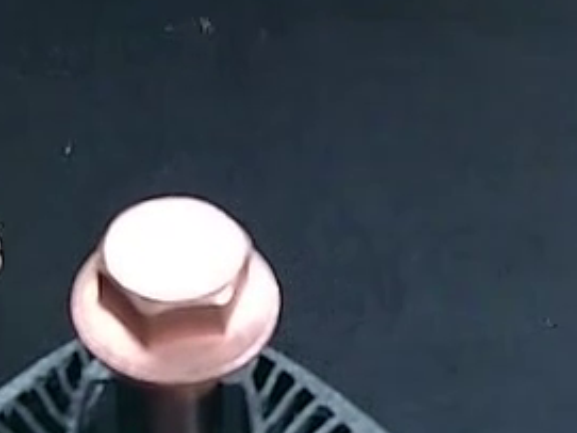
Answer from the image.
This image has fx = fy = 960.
Q1. the depth at the surface at 88,148? Use a full sentence.
A1. Measured from the camera, the surface at 88,148 is 37.3 cm away.

Q2. Is it the surface at 284,227 or the copper bolt at pixel 173,282 that's closer to the camera? Use a full sentence.
A2. Between the surface at 284,227 and the copper bolt at pixel 173,282, the one more in the foreground is the copper bolt at pixel 173,282.

Q3. In this picture, how far from the camera is the surface at 7,126? Use a full sentence.
A3. From where the picture was taken, the surface at 7,126 is about 36.2 cm away.

Q4. Tell me which of the surface at 535,88 and the surface at 401,225 is more distant from the lens. Use a full sentence.
A4. Looking at the surface at 535,88 and the surface at 401,225, the one further back is the surface at 535,88.

Q5. Depth estimate for the surface at 205,90, please. Use a full sentence.
A5. The surface at 205,90 has a depth from the camera of 42.4 cm.

